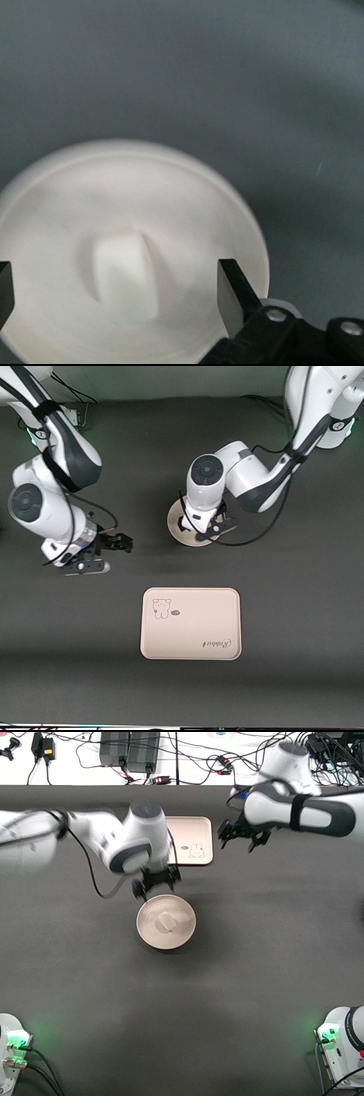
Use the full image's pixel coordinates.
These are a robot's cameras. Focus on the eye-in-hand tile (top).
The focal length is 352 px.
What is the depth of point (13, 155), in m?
0.259
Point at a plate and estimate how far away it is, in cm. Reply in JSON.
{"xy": [28, 202], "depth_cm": 25.2}
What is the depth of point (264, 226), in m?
0.262
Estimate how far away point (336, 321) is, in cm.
10.1
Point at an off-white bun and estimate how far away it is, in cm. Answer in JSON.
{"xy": [128, 274], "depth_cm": 26.8}
